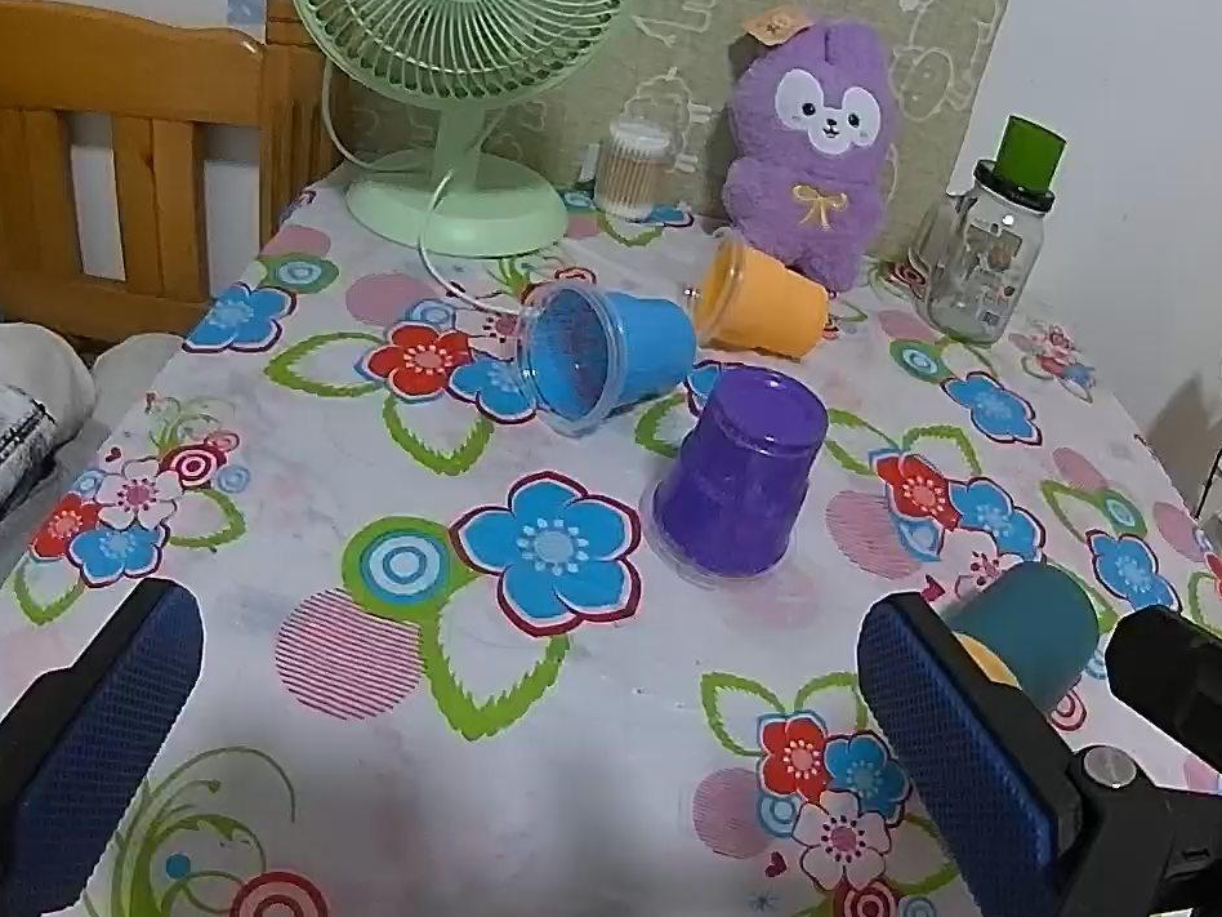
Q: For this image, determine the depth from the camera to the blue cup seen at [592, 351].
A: Around 42.1 cm.
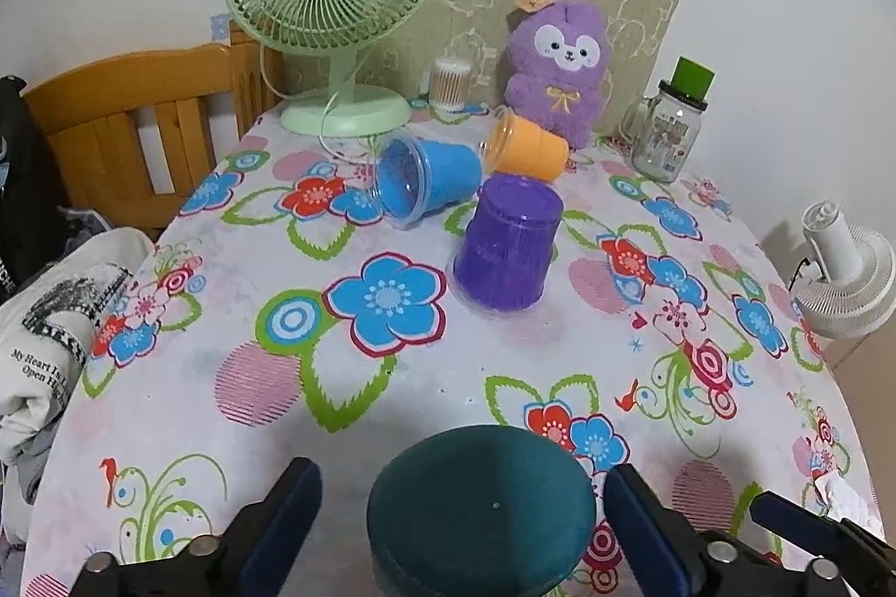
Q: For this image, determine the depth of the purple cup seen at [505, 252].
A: Around 24.9 cm.
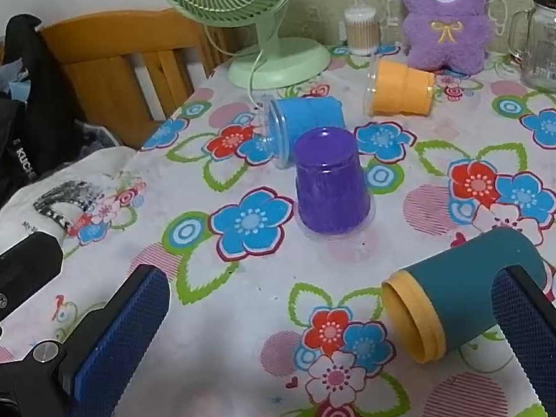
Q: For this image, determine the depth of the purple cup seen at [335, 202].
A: Around 31.9 cm.
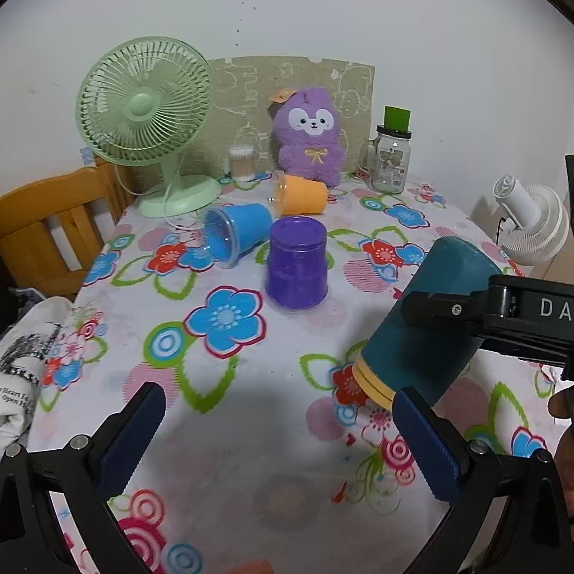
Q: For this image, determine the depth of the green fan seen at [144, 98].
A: Around 26.3 cm.
